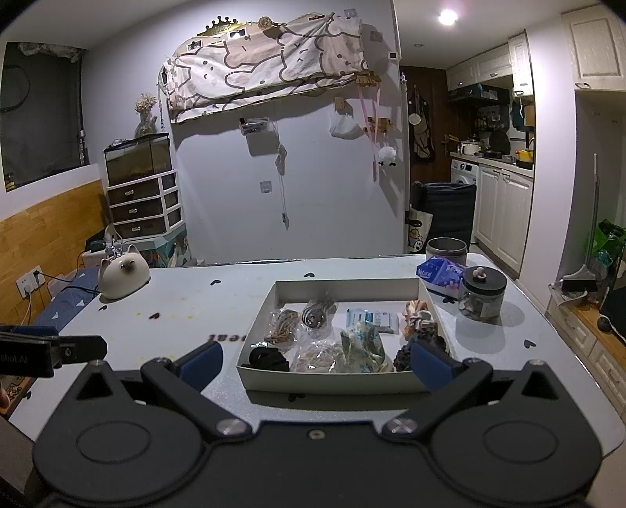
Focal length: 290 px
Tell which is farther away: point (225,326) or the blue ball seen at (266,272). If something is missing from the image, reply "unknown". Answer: unknown
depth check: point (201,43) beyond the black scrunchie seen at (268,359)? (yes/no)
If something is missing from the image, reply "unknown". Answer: Yes.
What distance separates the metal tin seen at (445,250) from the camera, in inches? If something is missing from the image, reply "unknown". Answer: Somewhere near 30 in.
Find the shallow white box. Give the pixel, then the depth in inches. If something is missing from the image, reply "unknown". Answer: (344,287), 25 in
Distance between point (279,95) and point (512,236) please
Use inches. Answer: Best guess: 79 in.
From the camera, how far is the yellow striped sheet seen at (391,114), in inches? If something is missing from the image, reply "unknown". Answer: unknown
